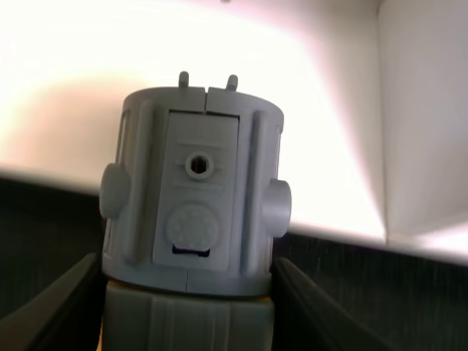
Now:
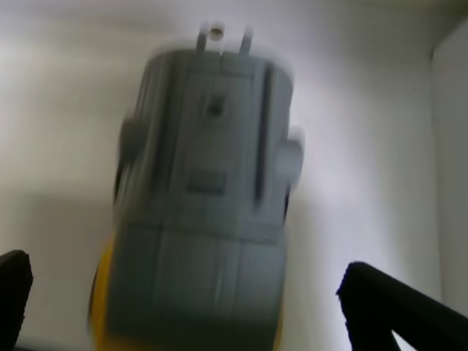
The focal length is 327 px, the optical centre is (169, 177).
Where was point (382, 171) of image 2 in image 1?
[337, 104]
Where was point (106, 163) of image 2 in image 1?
hidden
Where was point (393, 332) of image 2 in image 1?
on the gripper
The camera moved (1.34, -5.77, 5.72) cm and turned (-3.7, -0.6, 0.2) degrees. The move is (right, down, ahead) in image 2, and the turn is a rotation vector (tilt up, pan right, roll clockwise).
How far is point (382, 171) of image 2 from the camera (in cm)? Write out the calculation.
In image 1: (337, 104)
Lens distortion: small
With the camera's turn undone = (337, 104) rotated by (3.7, 0.6, -0.2) degrees = (344, 80)
Parallax in y = 80 - 171 = -91 px
Pixels from centre = 80 - 177 = -97 px
Depth = (focal length * move down - pixels from centre * move ahead) / parallax = (327 * (-5.77) - (-97) * 5.72) / (-91) = (-1886.79 - (-554.84)) / (-91) = -1331.95 / (-91) = 14.6 cm
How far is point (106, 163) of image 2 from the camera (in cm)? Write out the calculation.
In image 1: hidden, so can't triangulate
Depth: about 14.8 cm
